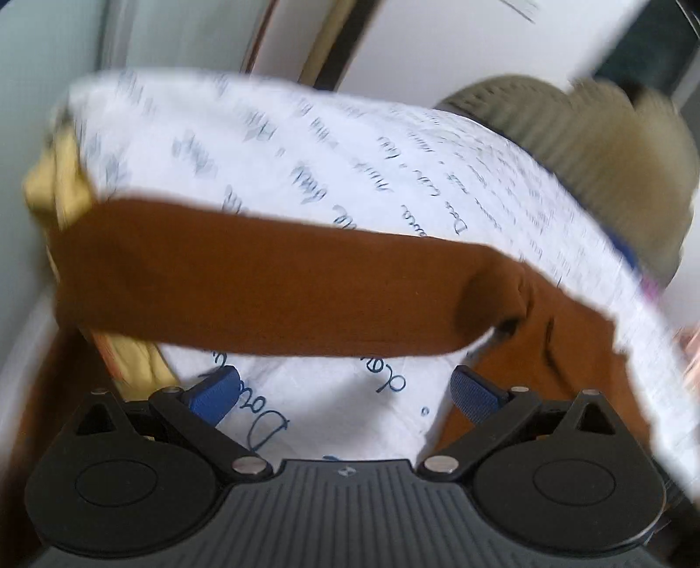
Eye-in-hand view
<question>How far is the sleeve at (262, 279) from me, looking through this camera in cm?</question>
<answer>Approximately 16.2 centimeters.</answer>
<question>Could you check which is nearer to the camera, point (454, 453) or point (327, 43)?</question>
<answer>Point (454, 453).</answer>
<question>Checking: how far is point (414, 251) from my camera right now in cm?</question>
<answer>Approximately 22.0 centimeters.</answer>
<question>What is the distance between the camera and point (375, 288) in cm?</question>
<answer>Approximately 19.0 centimeters.</answer>
